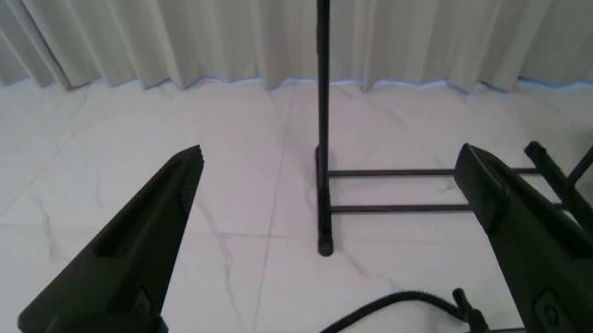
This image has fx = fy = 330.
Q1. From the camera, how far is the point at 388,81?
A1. The point at 388,81 sits about 144.1 cm away.

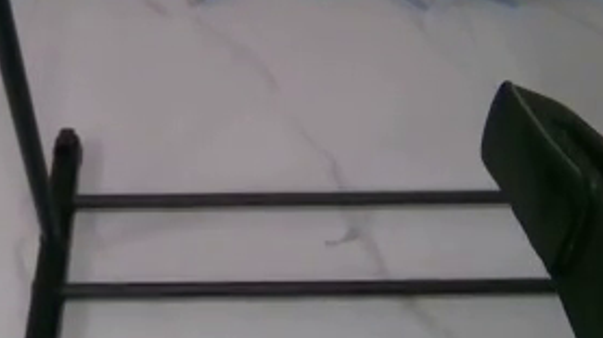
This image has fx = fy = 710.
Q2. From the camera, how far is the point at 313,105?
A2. The point at 313,105 sits about 115.2 cm away.

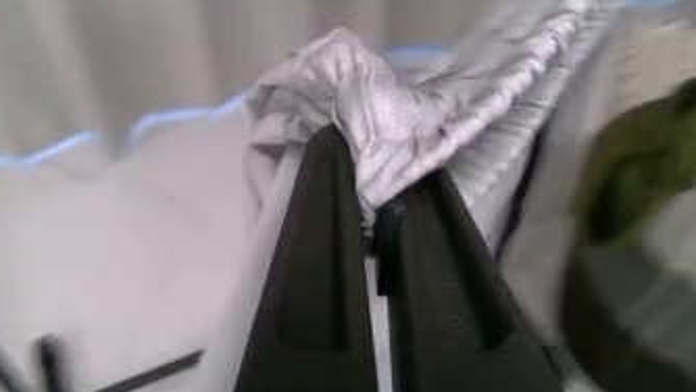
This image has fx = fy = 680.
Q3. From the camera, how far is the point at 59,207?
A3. The point at 59,207 sits about 128.2 cm away.

